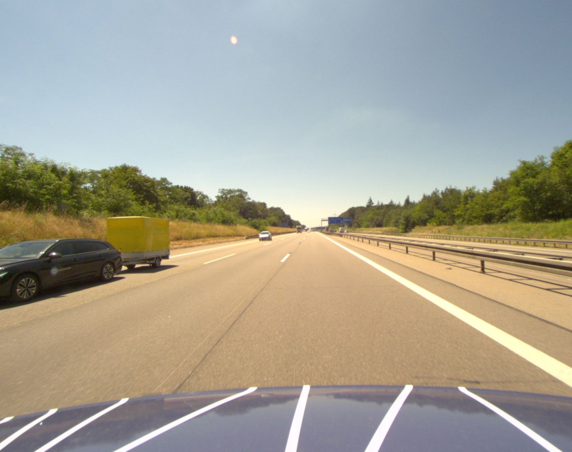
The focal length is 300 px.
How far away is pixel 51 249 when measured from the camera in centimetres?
886

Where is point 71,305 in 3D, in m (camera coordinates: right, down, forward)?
(-5.08, 1.91, 7.58)

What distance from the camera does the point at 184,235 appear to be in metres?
36.5

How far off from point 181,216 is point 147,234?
126 feet

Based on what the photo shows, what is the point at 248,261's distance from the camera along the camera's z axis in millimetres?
16307

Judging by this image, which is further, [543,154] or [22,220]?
[543,154]

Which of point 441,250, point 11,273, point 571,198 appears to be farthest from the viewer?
point 571,198

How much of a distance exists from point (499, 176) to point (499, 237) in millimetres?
42515

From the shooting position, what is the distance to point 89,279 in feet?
31.1

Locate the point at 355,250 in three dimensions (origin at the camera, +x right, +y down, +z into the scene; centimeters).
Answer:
(489, 176, 2078)

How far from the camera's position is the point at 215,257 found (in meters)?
19.4

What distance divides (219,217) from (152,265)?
159ft

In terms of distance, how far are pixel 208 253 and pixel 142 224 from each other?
33.4ft

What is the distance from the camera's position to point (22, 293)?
292 inches

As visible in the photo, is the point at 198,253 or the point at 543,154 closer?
the point at 198,253

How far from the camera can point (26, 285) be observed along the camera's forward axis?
7.52 metres

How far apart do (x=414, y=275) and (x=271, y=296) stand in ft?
16.8

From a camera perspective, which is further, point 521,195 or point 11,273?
point 521,195

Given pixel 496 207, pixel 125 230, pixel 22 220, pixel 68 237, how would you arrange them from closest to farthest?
pixel 125 230
pixel 22 220
pixel 68 237
pixel 496 207

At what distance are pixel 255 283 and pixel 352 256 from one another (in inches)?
335

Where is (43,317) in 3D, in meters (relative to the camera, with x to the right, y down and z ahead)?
(-4.92, 1.88, 6.50)

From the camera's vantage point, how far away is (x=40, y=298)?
311 inches

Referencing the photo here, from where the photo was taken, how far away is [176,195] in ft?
194
